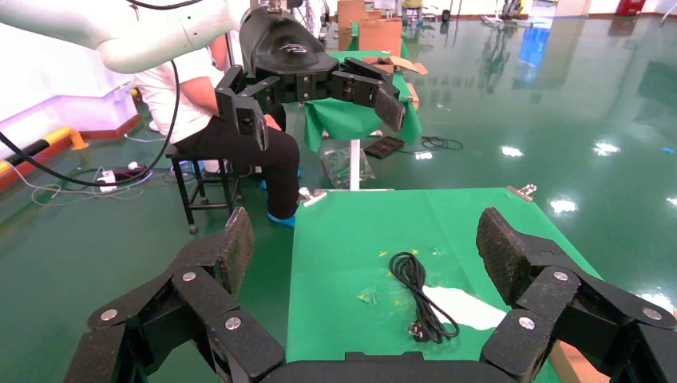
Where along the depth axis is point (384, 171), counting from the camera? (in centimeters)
The camera is 206.9 centimeters from point (384, 171).
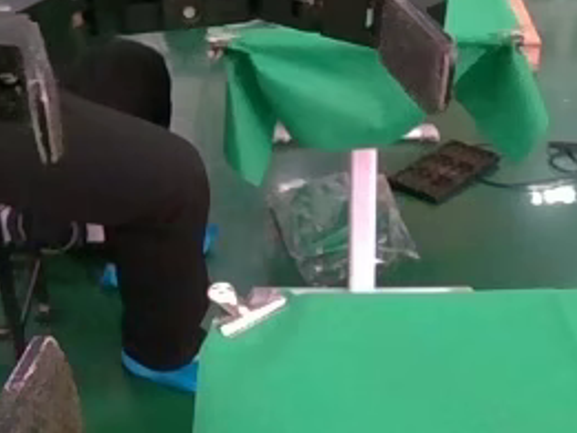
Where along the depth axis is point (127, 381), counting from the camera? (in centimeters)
The camera is 181.4 centimeters from point (127, 381).
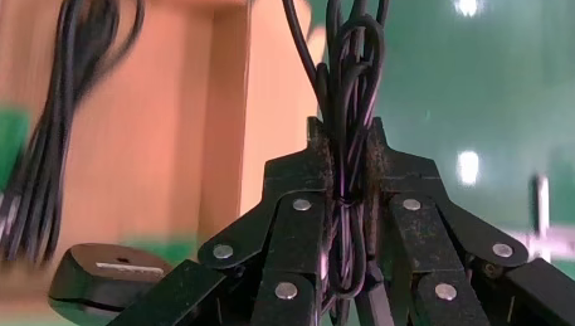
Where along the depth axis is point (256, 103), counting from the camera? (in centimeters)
The camera is 42.9 centimeters from point (256, 103).
